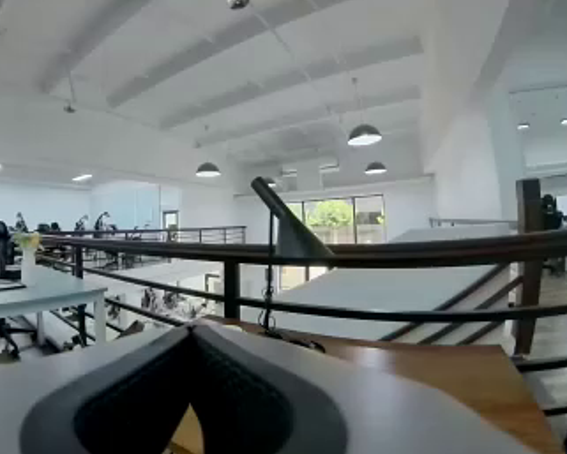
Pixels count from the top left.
Looking through the camera, pixel 352,4 is about 327 centimetres away.
The camera is separated from pixel 264,166 by 764 centimetres.
Between pixel 103,69 and pixel 23,45, the lens is nearest to pixel 23,45.
The distance from the camera to pixel 195,37 is 354 centimetres.
